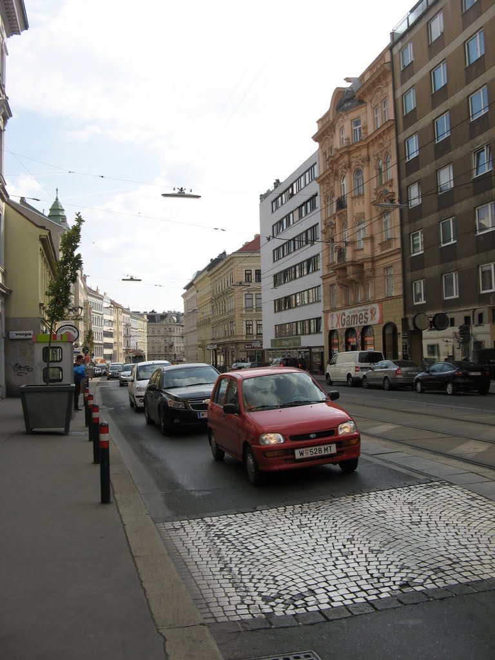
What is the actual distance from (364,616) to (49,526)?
3.25 meters

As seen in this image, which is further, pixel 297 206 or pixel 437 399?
pixel 297 206

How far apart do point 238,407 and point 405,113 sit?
33943 mm

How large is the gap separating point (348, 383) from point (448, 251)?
905 cm

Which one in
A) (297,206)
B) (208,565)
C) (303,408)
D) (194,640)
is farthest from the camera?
(297,206)

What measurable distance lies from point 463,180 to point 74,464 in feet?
90.5

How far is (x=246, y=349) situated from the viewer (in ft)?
230

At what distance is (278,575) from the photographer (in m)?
4.55

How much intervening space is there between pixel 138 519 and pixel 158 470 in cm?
320

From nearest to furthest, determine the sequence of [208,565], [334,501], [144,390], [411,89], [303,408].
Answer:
1. [208,565]
2. [334,501]
3. [303,408]
4. [144,390]
5. [411,89]

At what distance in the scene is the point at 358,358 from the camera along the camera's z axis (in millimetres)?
33219

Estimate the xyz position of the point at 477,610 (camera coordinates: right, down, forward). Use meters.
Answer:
(1.43, 1.75, 3.75)

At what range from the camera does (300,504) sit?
6.63 m

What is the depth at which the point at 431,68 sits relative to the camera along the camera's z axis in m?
34.1

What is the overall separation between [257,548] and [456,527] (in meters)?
1.82

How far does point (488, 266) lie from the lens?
96.6 feet

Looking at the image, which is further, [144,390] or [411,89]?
[411,89]

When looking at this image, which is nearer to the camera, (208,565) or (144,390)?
(208,565)

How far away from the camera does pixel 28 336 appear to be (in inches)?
1136

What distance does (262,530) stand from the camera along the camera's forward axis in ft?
18.9

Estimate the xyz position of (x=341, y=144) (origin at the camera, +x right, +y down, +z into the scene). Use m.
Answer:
(7.12, -14.11, 45.75)

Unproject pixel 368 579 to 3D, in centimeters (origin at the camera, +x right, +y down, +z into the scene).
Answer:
(87, 180, 435)

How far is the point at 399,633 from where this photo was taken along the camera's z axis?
11.5ft
